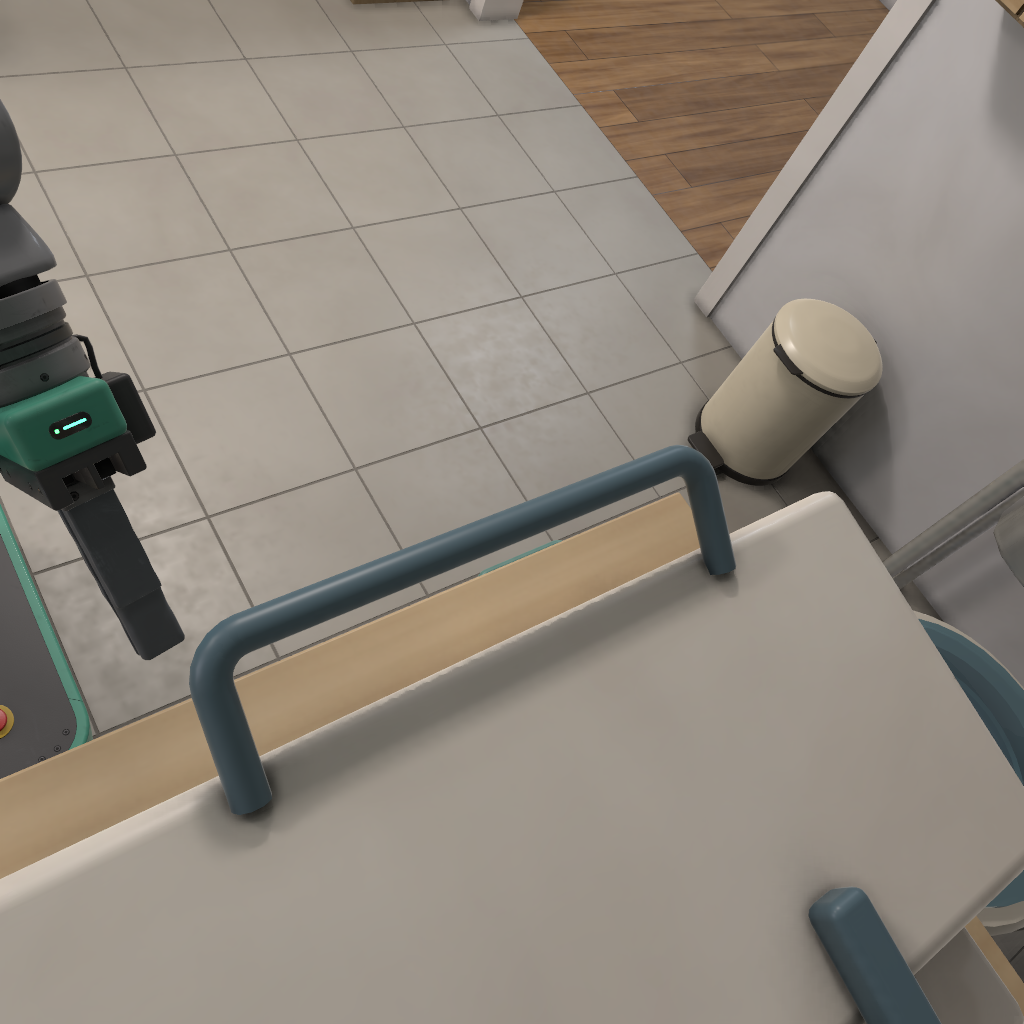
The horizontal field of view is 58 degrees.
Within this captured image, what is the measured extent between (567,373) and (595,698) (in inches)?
65.89

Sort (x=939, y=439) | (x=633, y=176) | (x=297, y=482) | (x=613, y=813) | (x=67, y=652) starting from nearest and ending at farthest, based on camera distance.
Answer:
1. (x=613, y=813)
2. (x=67, y=652)
3. (x=297, y=482)
4. (x=939, y=439)
5. (x=633, y=176)

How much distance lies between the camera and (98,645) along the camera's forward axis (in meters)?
1.508

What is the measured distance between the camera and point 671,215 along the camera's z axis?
8.453 feet

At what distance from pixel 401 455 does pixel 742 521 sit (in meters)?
0.778

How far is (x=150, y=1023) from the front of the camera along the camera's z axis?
1.279ft

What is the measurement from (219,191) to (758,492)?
1403 mm

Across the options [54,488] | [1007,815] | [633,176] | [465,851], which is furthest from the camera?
[633,176]

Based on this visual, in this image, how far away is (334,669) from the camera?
0.687 meters

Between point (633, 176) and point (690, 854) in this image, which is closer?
point (690, 854)

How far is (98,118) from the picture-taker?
2092mm

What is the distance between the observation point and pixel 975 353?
1858mm

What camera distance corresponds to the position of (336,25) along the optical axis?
254.0 cm

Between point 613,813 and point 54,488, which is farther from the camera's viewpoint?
point 613,813

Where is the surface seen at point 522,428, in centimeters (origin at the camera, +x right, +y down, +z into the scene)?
(2.3, -18.1, 201.9)

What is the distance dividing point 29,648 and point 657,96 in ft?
8.023

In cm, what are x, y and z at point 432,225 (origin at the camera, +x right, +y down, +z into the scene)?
(-19.3, -69.5, 225.6)

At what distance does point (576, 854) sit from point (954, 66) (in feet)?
5.803

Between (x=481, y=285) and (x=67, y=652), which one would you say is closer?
(x=67, y=652)

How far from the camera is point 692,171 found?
2.717 metres

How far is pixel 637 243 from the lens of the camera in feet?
8.095

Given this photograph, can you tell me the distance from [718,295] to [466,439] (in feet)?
2.710

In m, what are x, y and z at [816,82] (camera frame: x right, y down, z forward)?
(1.057, -1.490, 3.226)
